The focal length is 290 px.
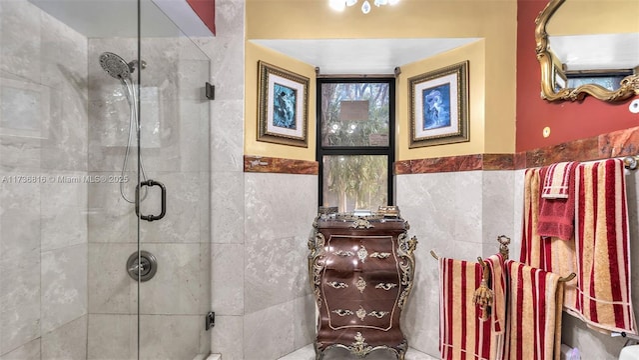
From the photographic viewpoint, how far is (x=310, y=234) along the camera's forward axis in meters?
2.33

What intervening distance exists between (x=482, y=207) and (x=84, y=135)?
2542 millimetres

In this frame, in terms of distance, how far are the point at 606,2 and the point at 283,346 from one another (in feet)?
8.83

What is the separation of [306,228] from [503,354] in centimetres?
144

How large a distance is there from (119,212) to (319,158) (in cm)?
151

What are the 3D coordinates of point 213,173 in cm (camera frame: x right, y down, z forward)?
(-74, -4, 202)

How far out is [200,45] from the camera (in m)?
2.01

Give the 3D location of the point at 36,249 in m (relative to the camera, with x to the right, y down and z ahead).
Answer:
(-1.51, 0.37, 1.56)

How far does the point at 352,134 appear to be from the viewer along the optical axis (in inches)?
103

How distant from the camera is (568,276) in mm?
1297

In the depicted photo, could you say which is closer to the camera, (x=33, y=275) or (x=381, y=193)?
(x=33, y=275)

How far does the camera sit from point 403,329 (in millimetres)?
2314

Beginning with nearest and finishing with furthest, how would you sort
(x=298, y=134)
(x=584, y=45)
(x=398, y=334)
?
(x=584, y=45) → (x=398, y=334) → (x=298, y=134)

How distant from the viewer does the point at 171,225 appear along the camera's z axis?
175 centimetres

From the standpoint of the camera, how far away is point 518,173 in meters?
1.93

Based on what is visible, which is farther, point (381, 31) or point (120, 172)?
point (381, 31)

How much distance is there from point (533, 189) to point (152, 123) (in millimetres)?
2134

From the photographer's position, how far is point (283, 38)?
205 cm

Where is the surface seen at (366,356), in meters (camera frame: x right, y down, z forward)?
(0.34, 1.27, 2.10)

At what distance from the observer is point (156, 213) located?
5.54 ft

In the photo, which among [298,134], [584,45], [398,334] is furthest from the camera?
[298,134]

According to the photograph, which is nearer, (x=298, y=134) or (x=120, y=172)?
(x=120, y=172)

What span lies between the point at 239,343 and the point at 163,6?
7.11 feet
